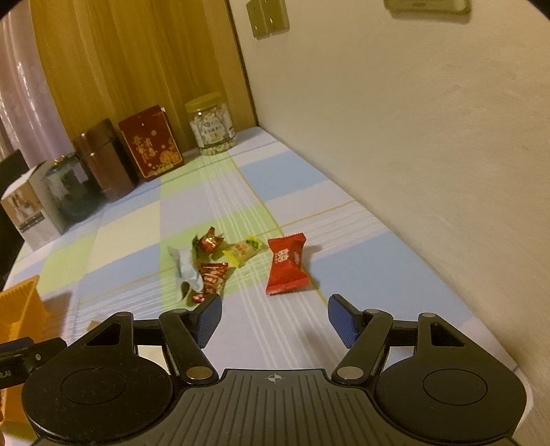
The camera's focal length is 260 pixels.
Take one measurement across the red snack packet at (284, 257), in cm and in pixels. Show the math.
Physical span ≈ 6.3 cm
Opposite edges: (283, 236), (288, 292)
Apparent span = √((288 − 283)² + (292 − 236)²) = 56 px
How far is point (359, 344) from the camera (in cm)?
7.0
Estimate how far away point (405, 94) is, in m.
0.186
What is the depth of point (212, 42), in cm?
50.0
